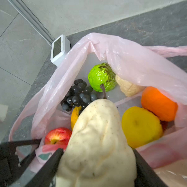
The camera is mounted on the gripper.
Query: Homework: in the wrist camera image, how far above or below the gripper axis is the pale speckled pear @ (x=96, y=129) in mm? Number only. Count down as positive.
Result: -30
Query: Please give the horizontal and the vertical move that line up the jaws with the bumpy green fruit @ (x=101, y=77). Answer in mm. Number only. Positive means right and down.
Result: [13, -11]
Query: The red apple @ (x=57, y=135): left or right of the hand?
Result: left
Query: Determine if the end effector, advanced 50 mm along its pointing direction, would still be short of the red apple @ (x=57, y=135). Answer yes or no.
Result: yes
